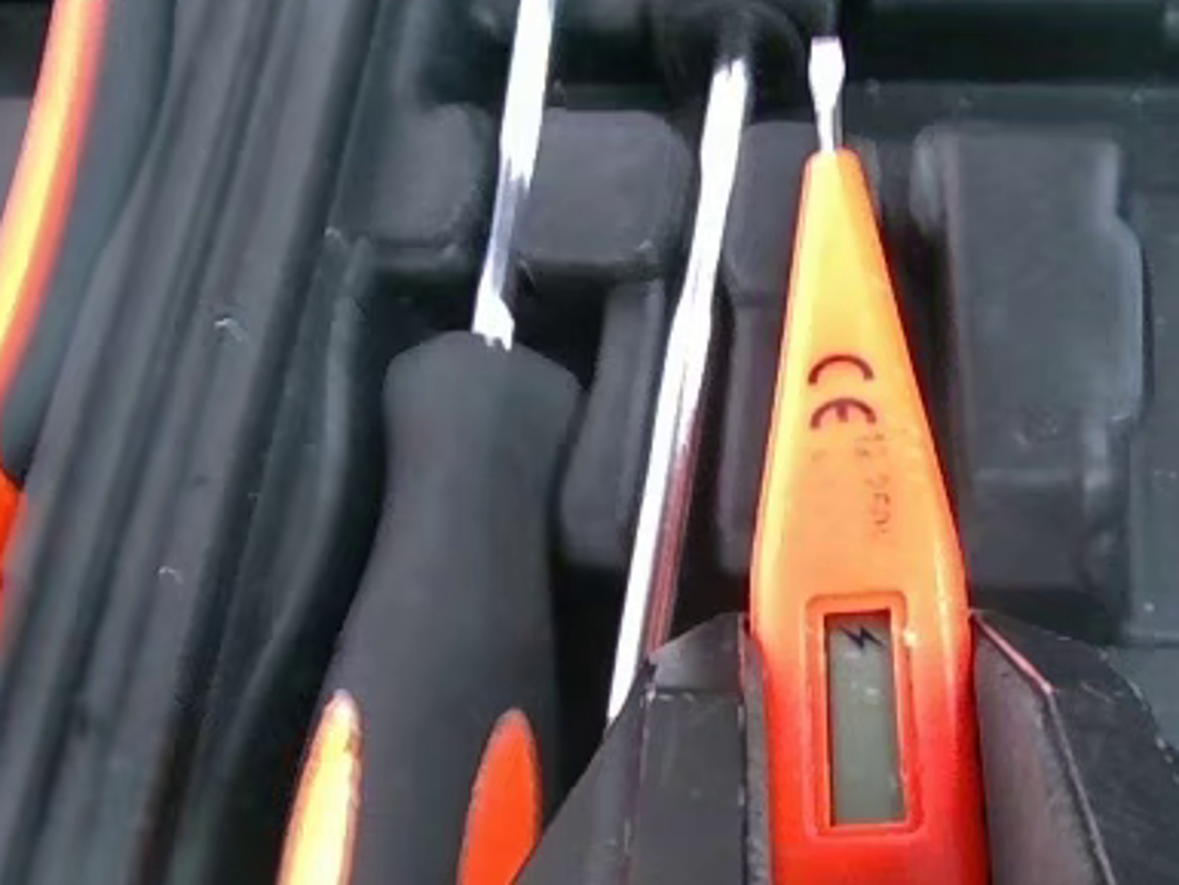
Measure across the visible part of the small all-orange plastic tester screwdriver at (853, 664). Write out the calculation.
True span ~ 1.5 cm
Edges: (762, 668), (970, 661)
Span in pixels = sqrt((970 - 762)**2 + (668 - 661)**2) = 208 px
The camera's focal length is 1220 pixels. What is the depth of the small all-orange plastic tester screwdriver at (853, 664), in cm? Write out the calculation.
Distance = focal length * true span / span in pixels = 1220 * 1.5 / 208 = 8.8 cm
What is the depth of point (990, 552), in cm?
10.7
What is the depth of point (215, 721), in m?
0.108
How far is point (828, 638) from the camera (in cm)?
9.0
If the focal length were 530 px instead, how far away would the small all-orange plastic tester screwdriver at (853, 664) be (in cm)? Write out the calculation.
Distance = focal length * true span / span in pixels = 530 * 1.5 / 208 = 3.8 cm
